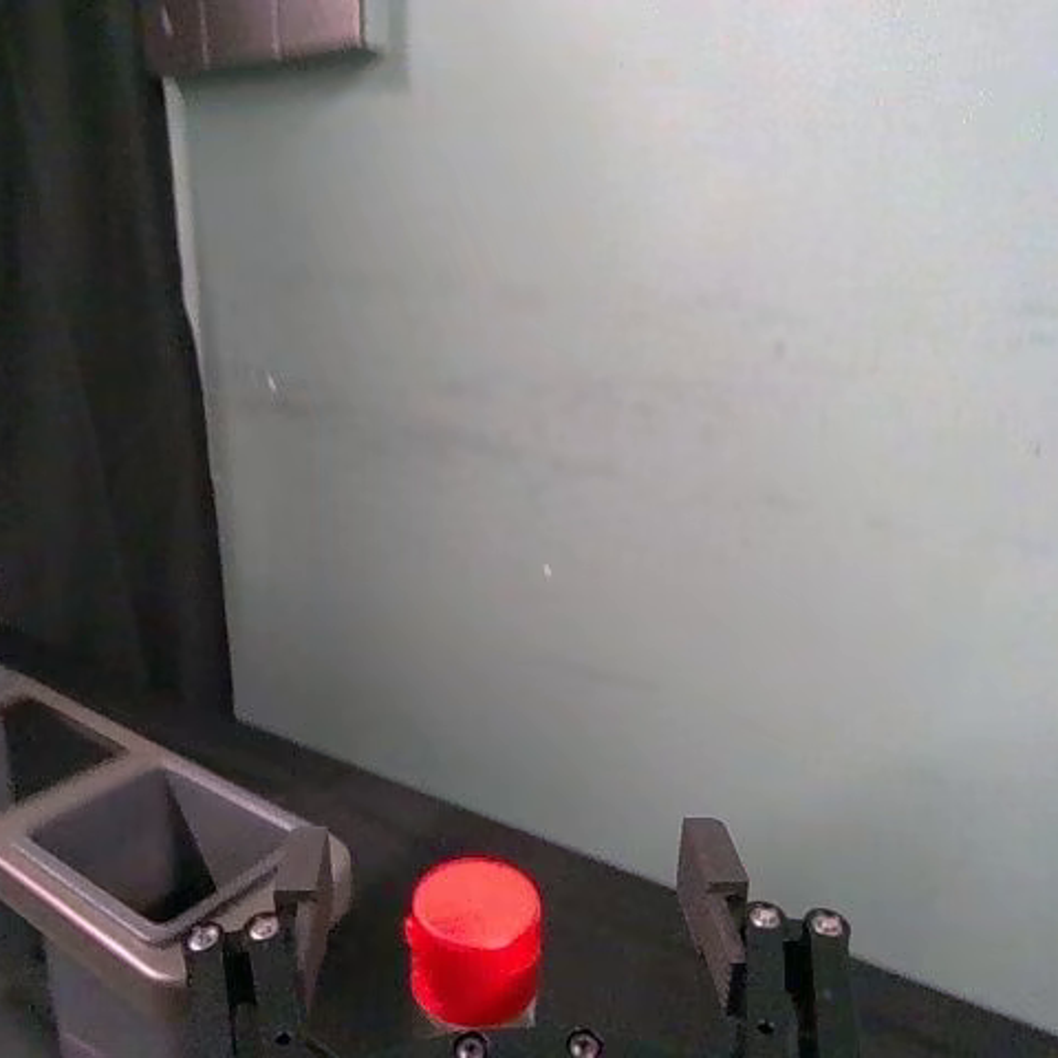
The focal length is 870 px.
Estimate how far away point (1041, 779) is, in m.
0.62
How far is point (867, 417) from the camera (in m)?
0.62
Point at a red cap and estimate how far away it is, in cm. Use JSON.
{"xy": [474, 920], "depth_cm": 19.0}
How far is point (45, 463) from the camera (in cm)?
91.0
